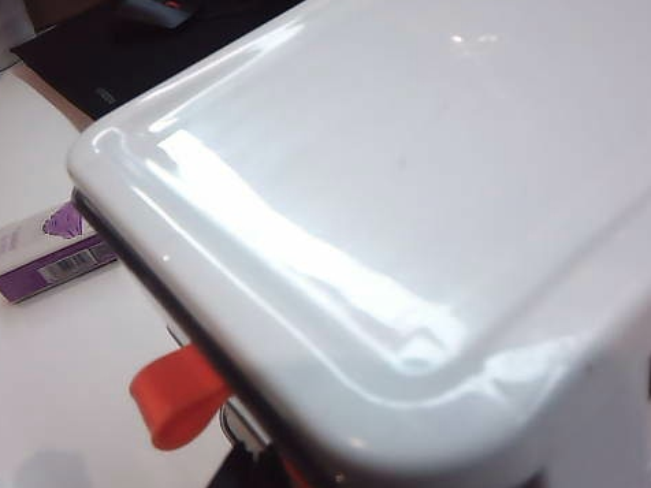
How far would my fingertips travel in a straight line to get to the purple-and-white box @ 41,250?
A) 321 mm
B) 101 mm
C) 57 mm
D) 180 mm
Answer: A
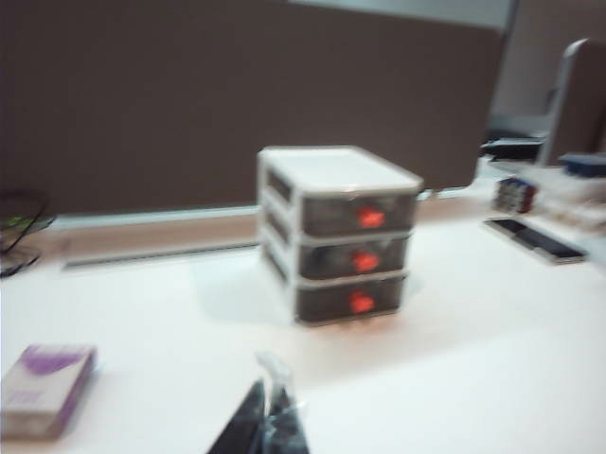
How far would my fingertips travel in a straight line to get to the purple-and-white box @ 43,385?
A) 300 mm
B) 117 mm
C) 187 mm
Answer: A
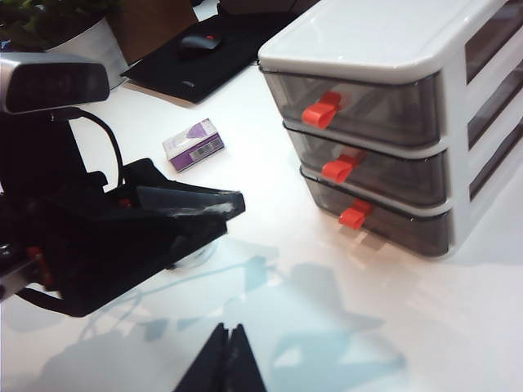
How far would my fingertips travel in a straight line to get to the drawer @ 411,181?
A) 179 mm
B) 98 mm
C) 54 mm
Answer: A
